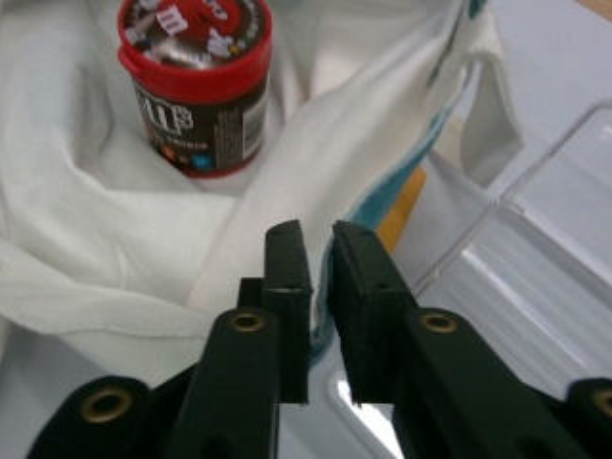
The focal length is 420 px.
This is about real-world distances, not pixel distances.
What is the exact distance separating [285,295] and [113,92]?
0.205 m

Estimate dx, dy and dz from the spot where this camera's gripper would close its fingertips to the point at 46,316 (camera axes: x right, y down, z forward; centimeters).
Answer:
(-9.6, 2.5, 3.2)

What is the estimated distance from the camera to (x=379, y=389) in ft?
0.258

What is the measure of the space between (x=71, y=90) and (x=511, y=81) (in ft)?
0.892

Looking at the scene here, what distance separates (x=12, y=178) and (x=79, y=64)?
71 millimetres

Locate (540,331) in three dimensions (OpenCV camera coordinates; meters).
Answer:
(0.113, 0.050, 0.207)

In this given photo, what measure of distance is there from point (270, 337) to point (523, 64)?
0.311 metres

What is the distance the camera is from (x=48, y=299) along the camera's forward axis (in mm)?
150

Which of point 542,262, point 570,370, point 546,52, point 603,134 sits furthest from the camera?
point 546,52

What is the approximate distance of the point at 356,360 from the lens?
78 millimetres

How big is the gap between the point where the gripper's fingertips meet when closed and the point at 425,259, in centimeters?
12.0

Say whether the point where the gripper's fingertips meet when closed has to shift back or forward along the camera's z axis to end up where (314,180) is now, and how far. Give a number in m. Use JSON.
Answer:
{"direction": "forward", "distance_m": 0.035}

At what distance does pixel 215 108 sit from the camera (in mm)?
172

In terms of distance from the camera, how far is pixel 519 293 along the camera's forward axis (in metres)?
0.216

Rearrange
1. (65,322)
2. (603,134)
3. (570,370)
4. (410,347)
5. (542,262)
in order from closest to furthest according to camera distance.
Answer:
(410,347), (65,322), (570,370), (542,262), (603,134)

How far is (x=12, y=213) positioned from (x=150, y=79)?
0.273 ft

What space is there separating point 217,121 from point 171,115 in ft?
0.065

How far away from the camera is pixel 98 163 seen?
0.659 feet

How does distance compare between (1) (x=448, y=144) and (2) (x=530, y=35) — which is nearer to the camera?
(1) (x=448, y=144)

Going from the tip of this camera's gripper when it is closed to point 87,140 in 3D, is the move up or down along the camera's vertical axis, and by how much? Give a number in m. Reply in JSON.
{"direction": "up", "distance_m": 0.050}

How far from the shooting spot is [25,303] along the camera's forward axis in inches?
5.83

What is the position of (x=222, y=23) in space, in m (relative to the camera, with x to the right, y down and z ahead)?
(-0.034, -0.083, 0.166)

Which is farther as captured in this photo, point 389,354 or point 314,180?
point 314,180

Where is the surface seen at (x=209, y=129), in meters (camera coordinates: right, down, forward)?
(-0.043, -0.045, 0.184)

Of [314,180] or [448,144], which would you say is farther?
[448,144]

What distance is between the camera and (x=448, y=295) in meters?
0.209

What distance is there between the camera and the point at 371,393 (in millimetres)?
79
